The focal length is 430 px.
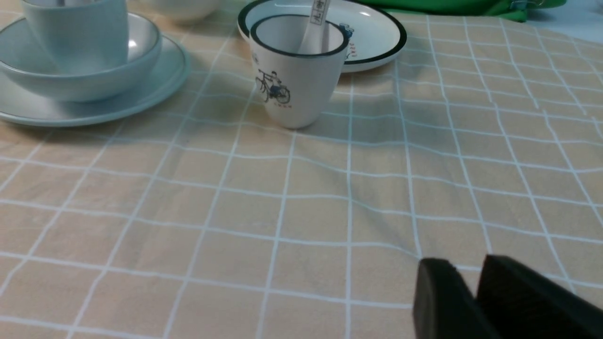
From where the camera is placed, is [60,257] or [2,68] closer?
[60,257]

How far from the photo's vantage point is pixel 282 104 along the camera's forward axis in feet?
1.132

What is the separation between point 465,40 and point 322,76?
1.000 ft

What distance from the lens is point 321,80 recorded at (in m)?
0.330

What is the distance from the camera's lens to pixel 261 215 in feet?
0.966

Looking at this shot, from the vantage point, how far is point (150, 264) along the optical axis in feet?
0.845

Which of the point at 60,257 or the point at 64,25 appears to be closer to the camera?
the point at 60,257

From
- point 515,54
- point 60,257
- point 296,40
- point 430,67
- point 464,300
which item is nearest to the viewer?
point 464,300

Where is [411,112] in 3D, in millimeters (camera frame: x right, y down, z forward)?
(97, -62, 410)

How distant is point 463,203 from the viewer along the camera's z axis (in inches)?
12.73

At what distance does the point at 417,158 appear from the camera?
358 mm

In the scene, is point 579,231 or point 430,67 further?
point 430,67

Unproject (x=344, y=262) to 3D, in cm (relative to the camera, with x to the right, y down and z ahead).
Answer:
(2.2, 5.4, 27.1)

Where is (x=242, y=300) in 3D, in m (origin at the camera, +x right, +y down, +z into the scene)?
(-0.039, 0.071, 0.246)

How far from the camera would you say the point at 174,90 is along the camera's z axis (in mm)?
371

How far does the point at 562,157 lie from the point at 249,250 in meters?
0.291

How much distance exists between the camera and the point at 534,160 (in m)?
0.373

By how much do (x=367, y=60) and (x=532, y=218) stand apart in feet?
0.709

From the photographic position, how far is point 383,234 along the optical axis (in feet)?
0.959

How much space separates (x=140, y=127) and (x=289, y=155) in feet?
0.414

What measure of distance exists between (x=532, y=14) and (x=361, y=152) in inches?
18.12

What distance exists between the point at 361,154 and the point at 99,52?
8.75 inches

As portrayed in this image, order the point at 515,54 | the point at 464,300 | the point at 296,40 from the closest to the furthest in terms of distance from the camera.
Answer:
the point at 464,300
the point at 296,40
the point at 515,54
